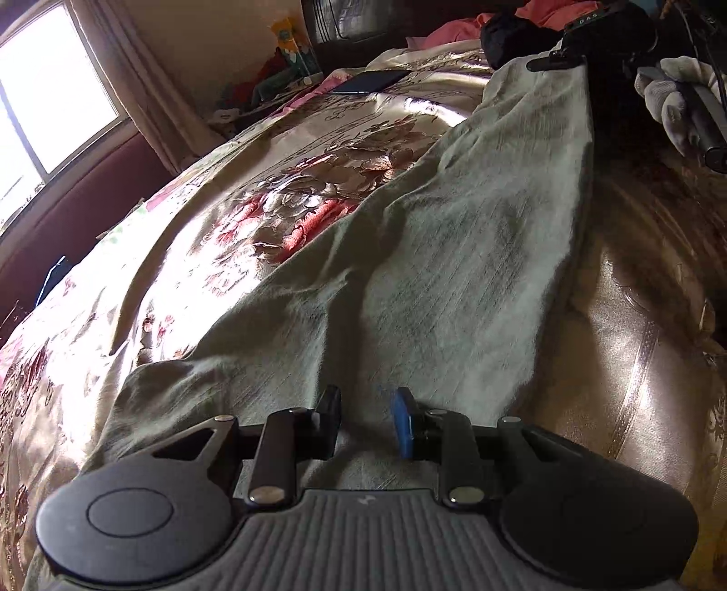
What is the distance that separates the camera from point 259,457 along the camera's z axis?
0.245ft

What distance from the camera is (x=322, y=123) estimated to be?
0.569 metres

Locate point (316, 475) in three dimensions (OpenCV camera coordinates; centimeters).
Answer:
(-2.2, 7.2, 14.0)

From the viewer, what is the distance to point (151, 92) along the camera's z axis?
1.327 metres

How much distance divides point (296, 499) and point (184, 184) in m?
0.844

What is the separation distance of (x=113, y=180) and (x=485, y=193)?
6.803 ft

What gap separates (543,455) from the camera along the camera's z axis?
0.074 metres

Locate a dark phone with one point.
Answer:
(370, 82)

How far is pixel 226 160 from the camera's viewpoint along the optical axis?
0.642 meters

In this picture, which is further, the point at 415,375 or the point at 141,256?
the point at 141,256

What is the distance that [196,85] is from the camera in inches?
58.76

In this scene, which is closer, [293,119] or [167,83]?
[293,119]

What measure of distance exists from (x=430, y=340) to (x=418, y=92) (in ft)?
1.881

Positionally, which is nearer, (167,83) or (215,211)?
(215,211)

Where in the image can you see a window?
[49, 91]

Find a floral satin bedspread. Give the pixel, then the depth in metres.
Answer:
[255,191], 0.429 metres

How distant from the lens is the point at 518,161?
0.659ft

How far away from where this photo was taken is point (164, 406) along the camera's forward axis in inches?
7.25

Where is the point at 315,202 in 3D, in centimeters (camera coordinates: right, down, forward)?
(-5.1, -11.4, 32.7)

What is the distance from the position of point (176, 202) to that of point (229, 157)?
0.164m
